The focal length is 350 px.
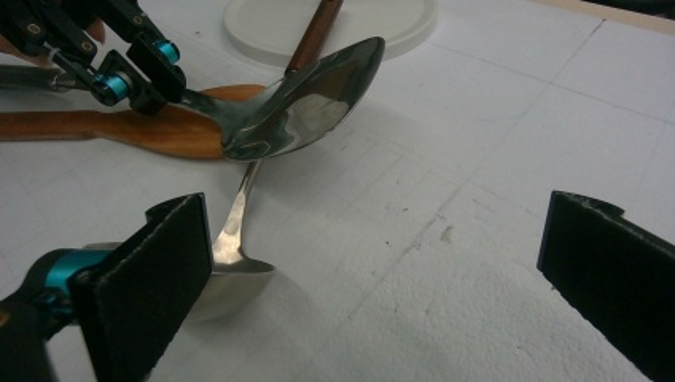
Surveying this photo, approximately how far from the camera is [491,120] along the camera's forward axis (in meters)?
0.227

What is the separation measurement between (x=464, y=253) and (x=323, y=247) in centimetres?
6.8

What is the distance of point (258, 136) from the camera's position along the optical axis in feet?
0.625

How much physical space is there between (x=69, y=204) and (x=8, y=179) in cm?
5.6

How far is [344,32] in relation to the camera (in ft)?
0.971

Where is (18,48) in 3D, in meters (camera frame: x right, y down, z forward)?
(-0.167, -0.074, 0.180)

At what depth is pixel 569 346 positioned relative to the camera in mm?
136

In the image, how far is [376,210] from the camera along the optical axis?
185 millimetres

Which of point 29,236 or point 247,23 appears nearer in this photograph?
point 29,236

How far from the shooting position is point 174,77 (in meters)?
0.222

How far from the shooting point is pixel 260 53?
28.9cm

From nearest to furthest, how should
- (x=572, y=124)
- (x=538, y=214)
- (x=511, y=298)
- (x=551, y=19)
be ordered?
(x=511, y=298) < (x=538, y=214) < (x=572, y=124) < (x=551, y=19)

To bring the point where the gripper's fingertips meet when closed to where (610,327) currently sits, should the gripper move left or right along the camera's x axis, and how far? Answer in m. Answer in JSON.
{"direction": "right", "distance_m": 0.048}

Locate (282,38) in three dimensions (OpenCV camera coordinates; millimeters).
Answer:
(-47, -129, 295)

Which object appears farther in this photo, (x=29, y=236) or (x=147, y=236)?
(x=29, y=236)

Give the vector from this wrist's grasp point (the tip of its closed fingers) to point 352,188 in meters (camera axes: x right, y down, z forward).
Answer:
(-0.001, -0.007, 0.083)

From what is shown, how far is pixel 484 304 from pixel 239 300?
0.103 m

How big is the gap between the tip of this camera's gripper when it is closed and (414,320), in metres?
0.064

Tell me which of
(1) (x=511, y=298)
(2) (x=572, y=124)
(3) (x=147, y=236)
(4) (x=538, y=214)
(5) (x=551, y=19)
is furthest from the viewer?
(5) (x=551, y=19)

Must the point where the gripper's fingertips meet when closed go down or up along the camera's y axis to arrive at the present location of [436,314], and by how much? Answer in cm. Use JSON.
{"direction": "down", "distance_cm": 4.7}

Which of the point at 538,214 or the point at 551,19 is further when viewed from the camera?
the point at 551,19

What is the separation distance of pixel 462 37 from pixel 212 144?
0.230m

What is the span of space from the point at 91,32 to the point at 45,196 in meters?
0.108

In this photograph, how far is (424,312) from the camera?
0.148 meters

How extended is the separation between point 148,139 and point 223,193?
71mm

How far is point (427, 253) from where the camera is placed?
167 mm

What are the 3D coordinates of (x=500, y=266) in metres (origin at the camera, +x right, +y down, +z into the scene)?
(0.075, 0.036, 0.160)
